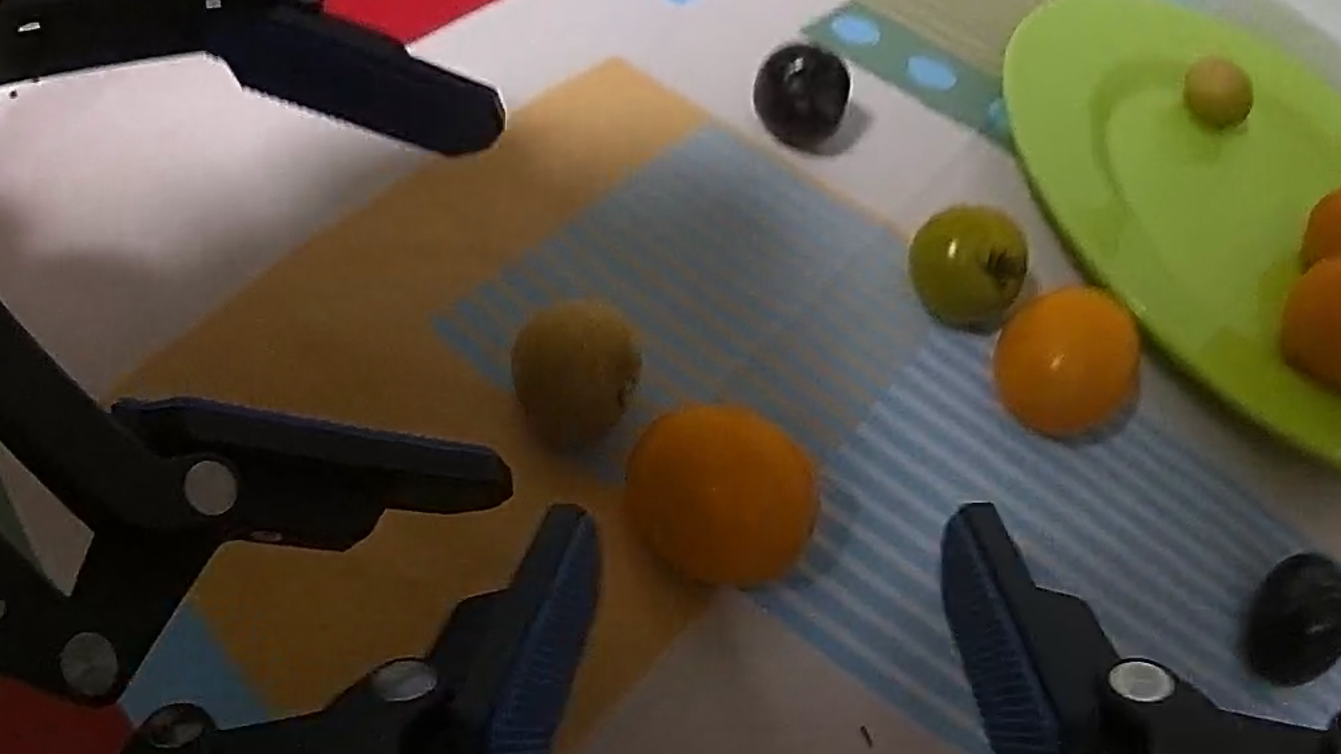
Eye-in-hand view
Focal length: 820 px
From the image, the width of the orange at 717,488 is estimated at 3.4 centimetres.
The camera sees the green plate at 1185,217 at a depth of 23.9 centimetres.
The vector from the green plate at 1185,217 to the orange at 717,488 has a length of 18.5 centimetres.
